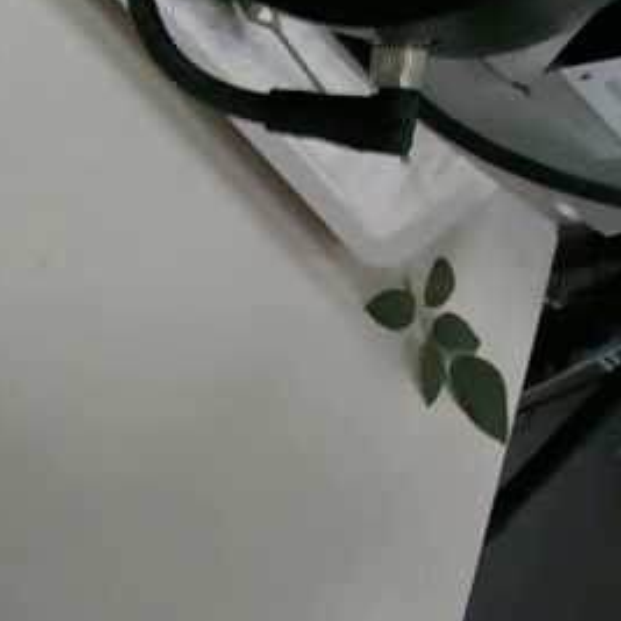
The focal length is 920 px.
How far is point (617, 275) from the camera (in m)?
0.927
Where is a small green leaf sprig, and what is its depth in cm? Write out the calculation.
Pixel: (447, 352)
Edge pixels: (408, 287), (496, 440)
Apparent span = sqrt((496 - 408)^2 + (440 - 287)^2) = 177 px
Physical span ≈ 13.1 cm
Distance = focal length * physical span / apparent span = 920 * 13.1 / 177 = 68.1 cm
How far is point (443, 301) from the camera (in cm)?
69.8
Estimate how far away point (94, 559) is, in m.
0.400
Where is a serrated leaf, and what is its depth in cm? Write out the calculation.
Pixel: (482, 394)
Edge pixels: (457, 359), (507, 426)
Apparent span = sqrt((507 - 457)^2 + (426 - 359)^2) = 84 px
Physical span ≈ 6.5 cm
Distance = focal length * physical span / apparent span = 920 * 6.5 / 84 = 71.2 cm
